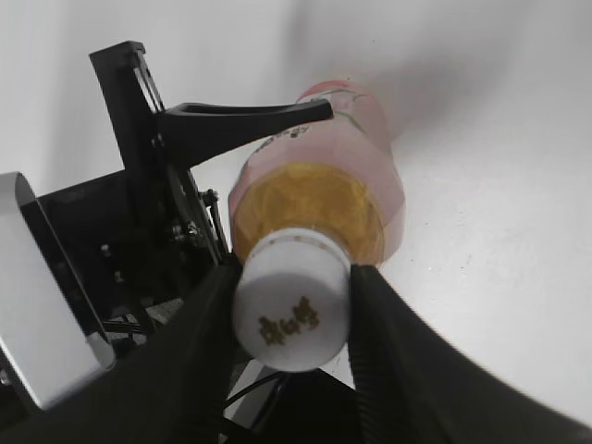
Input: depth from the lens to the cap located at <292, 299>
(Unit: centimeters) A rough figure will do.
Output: 11
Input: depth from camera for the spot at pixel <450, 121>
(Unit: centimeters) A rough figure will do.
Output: 30
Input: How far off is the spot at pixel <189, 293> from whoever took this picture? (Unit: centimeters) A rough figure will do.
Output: 21
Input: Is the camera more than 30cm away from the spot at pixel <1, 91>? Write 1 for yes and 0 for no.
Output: 1
